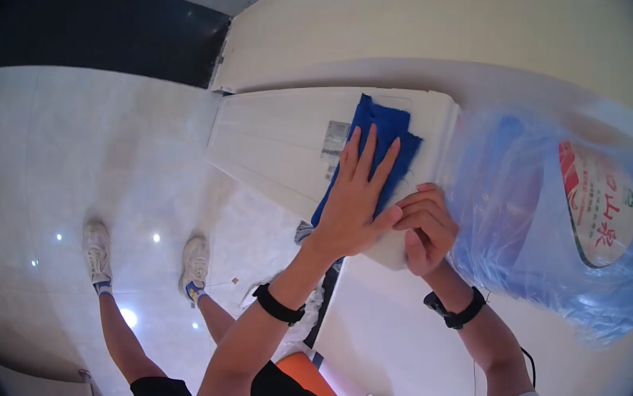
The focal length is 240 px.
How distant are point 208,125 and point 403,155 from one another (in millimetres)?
720

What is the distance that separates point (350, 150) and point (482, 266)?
0.24 meters

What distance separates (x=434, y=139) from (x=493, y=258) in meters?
0.16

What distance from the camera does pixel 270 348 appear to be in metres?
0.29

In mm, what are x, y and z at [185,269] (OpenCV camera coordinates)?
(-513, 282, 824)

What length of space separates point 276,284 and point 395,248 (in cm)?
16.6

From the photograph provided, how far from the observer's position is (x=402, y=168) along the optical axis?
0.29 metres

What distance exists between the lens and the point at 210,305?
743 millimetres

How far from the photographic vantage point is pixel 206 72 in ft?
2.24

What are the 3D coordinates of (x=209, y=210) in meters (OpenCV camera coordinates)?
(-0.418, 0.048, 0.883)

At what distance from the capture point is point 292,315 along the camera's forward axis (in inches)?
11.99

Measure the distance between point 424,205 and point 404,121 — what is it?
0.11 metres

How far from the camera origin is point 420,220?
24.9 cm

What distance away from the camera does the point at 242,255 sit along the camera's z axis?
105.6 cm

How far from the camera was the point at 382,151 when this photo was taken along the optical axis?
302mm

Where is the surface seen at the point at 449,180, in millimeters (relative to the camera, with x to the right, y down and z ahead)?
(167, -21, 273)

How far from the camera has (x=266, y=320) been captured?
28.8cm
